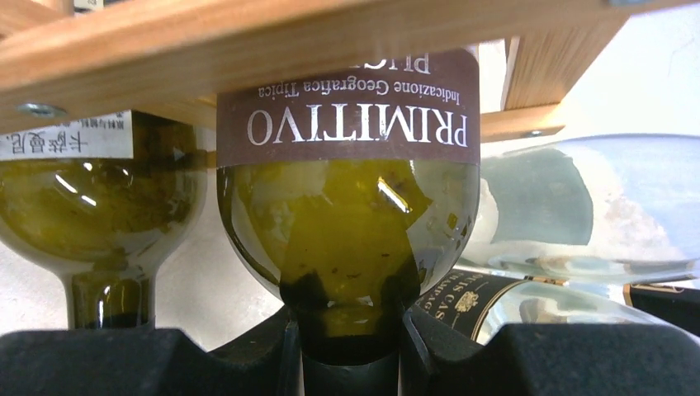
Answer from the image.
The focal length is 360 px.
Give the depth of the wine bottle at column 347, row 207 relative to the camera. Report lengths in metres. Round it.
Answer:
0.08 metres from the camera.
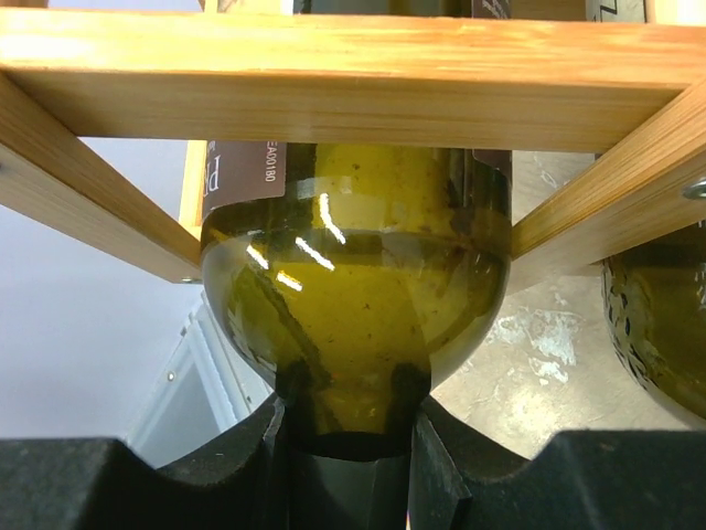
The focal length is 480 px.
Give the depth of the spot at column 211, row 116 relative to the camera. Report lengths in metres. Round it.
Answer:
0.07 metres from the camera.
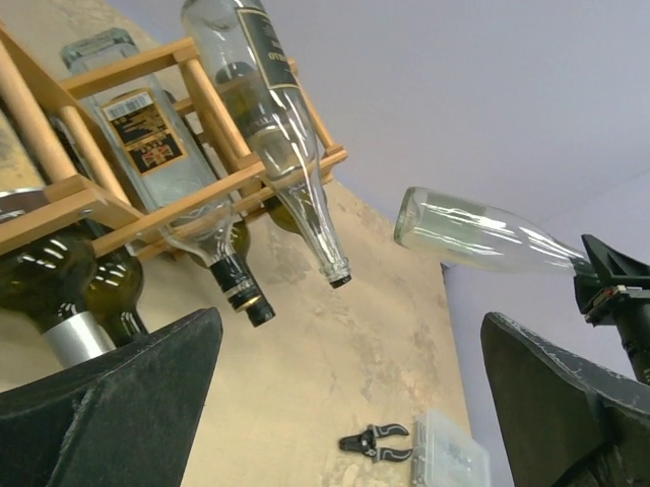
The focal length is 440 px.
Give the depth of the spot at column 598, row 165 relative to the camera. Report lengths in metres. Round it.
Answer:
0.95 metres from the camera.
